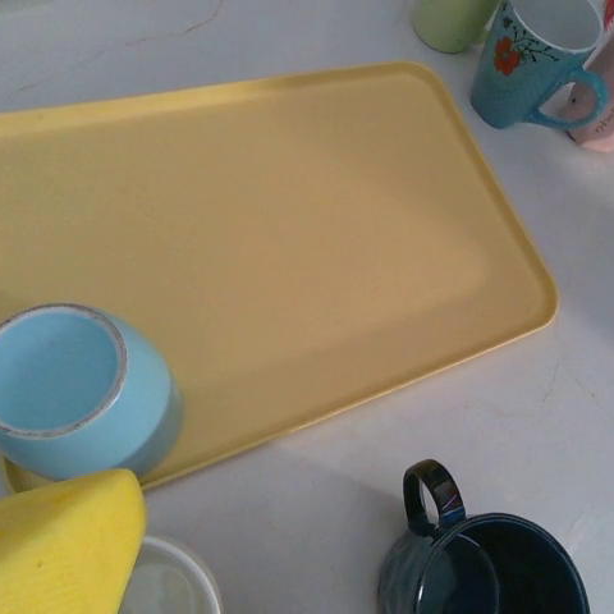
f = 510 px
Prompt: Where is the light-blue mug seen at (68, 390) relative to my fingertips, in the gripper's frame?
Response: 0.129 m to the left, 0.046 m down and 0.096 m forward.

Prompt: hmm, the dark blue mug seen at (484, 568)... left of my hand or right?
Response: Right.

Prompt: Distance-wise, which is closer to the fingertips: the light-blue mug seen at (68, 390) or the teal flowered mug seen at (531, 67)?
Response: The light-blue mug.

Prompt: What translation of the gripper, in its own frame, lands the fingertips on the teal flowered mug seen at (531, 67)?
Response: 0.112 m to the right, 0.071 m up and 0.364 m forward.

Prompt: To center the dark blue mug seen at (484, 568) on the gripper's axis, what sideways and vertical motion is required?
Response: 0.060 m to the right and 0.204 m down.

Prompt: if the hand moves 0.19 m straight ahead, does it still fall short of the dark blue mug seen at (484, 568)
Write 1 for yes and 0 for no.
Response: 0

